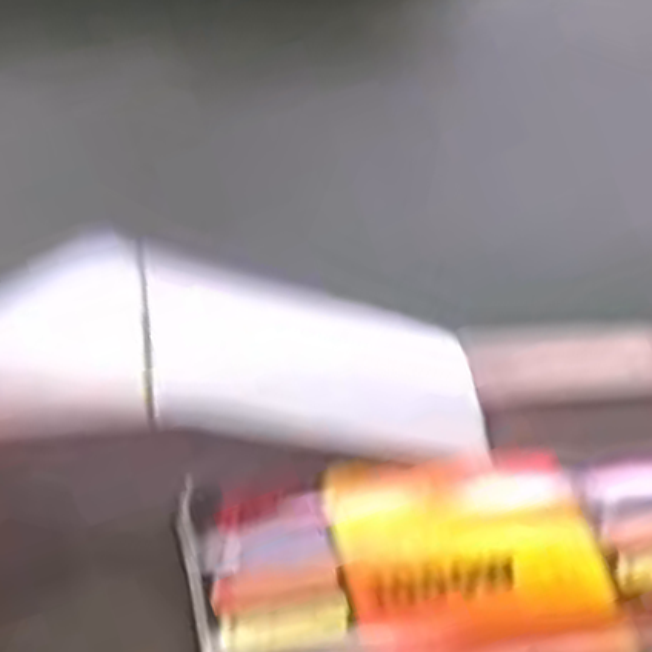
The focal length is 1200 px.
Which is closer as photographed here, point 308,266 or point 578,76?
point 578,76

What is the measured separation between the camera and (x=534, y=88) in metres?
1.086

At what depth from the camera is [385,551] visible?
1.632 feet

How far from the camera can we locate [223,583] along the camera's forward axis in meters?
0.481

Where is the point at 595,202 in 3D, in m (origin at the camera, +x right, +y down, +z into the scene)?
(0.250, -0.115, 1.110)

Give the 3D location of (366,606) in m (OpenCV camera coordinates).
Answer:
(0.017, 0.114, 0.483)

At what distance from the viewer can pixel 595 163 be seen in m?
1.094

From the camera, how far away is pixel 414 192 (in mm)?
1180

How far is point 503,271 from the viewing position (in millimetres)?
1176

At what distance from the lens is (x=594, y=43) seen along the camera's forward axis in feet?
3.413

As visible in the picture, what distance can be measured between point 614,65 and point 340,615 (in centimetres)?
70.2

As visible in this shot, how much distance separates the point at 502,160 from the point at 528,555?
68.8 centimetres

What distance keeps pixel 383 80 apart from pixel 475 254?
0.633ft

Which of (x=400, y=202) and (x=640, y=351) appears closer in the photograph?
(x=640, y=351)

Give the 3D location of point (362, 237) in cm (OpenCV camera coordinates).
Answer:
(3.7, -8.9, 120.9)

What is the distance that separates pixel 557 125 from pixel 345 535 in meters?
0.682

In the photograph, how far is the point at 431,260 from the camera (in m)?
1.199

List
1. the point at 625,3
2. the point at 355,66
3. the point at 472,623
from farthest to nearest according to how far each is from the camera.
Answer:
the point at 355,66
the point at 625,3
the point at 472,623

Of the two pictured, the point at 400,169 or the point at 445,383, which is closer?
the point at 445,383

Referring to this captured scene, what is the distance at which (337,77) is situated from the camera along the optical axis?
113.7cm

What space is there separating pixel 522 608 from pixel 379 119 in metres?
0.731

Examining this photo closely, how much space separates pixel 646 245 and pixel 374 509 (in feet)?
2.209

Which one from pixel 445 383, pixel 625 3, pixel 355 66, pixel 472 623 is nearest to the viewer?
pixel 472 623
